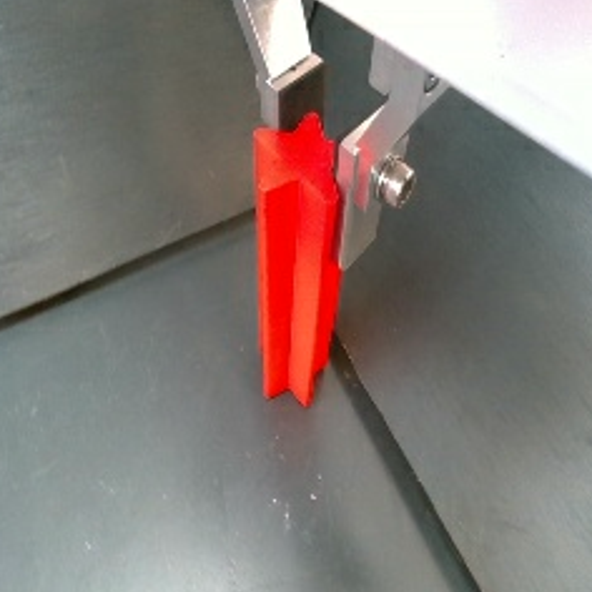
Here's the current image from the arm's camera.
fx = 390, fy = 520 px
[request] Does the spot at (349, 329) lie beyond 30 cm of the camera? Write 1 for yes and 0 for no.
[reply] 0
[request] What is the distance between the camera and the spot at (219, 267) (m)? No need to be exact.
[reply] approximately 0.24 m
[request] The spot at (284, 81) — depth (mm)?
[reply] approximately 129 mm
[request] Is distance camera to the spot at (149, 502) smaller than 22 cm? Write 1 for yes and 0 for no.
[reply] 1
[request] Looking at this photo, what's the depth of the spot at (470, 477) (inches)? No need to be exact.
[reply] approximately 6 in
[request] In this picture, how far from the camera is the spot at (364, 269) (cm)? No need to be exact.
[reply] approximately 20 cm
